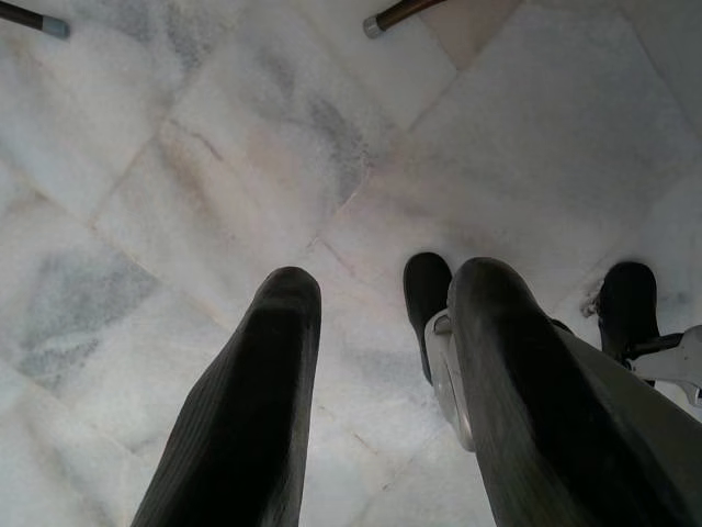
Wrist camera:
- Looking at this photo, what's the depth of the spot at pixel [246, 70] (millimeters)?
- 657 millimeters.
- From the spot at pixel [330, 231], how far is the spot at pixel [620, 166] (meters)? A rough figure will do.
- 0.42 meters.
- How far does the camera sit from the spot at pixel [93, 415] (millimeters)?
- 701 millimeters.
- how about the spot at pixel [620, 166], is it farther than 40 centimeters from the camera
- Yes.
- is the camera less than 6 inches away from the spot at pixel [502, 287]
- Yes.
